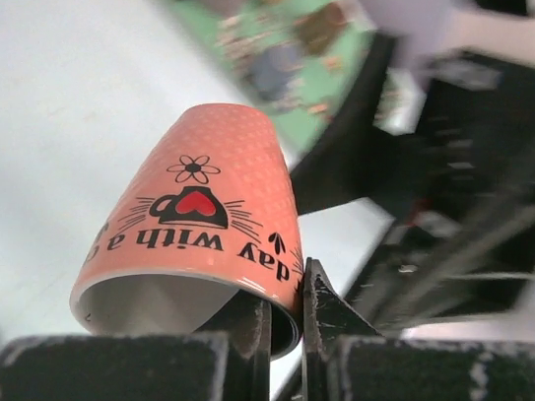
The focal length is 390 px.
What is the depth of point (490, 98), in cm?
17.2
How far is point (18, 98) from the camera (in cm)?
43.2
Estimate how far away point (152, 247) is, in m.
0.098
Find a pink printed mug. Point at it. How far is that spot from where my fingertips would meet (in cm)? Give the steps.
Where the fingertips would meet: pixel (290, 266), depth ≈ 14.9 cm
Pink printed mug: pixel (200, 228), depth ≈ 10.4 cm
Ahead = object depth - fingertip depth = 10.4 - 14.9 = -4.5 cm
Right of the fingertips ≈ -2.4 cm
Down from the fingertips ≈ -1.6 cm
Straight-line distance = sqrt(ahead^2 + right^2 + down^2) = sqrt((-4.5)^2 + (-2.4)^2 + (-1.6)^2) = 5.3 cm
